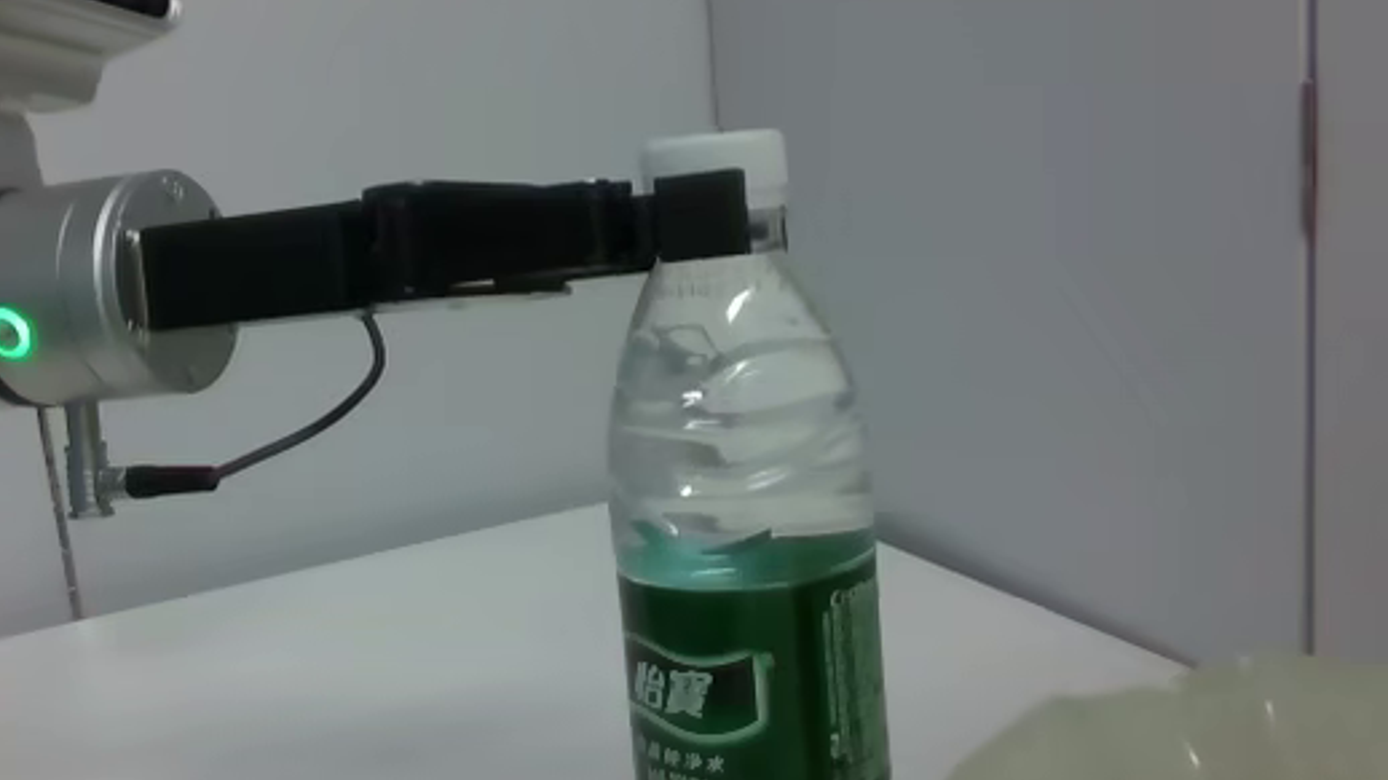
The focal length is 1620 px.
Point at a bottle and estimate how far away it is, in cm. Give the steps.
Pixel: (740, 510)
Edges: (616, 545), (872, 527)
Size in pixels = sqrt((872 - 616)^2 + (545 - 527)^2) = 257 px
True size ≈ 5.7 cm
Depth = focal length * true size / size in pixels = 1620 * 5.7 / 257 = 35.9 cm
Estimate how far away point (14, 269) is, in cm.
37.4
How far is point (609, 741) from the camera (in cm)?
56.9
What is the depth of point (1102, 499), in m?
0.619
